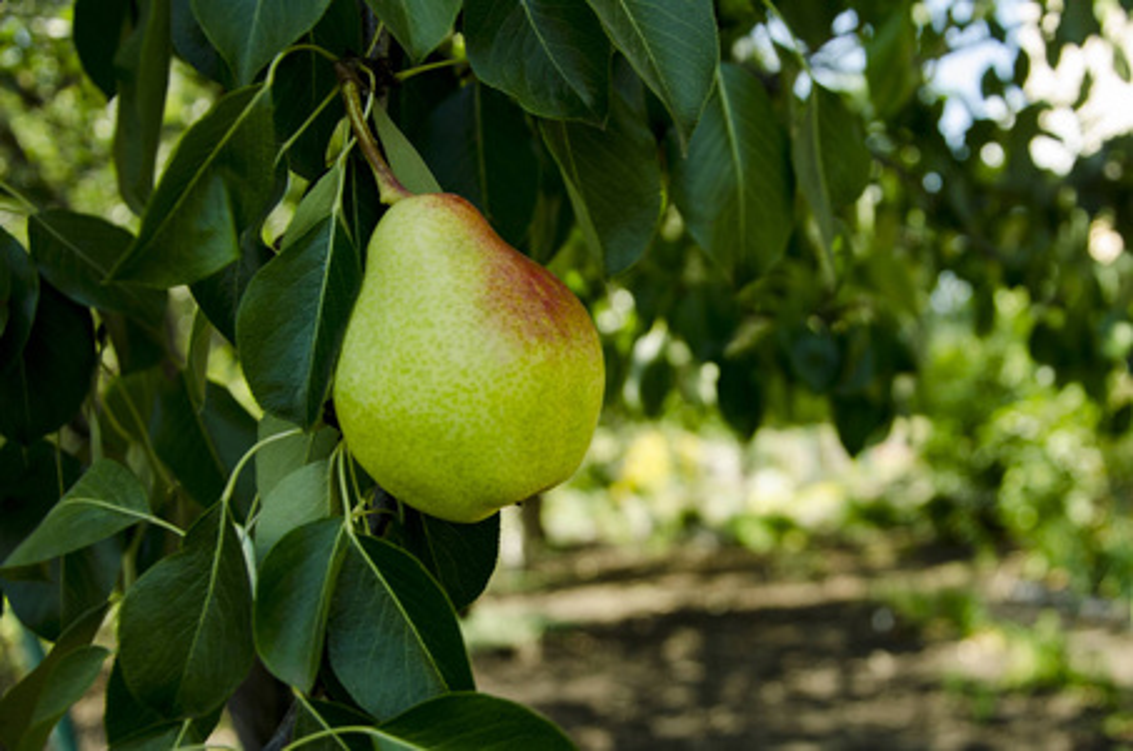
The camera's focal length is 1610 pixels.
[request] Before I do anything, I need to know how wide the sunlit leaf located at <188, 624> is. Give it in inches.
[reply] 1.4
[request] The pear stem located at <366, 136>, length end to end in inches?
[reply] 1.7
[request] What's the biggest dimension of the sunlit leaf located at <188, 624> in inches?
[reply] 2.3
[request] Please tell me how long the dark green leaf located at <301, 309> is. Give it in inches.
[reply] 2.7
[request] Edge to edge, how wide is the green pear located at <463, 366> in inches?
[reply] 2.9
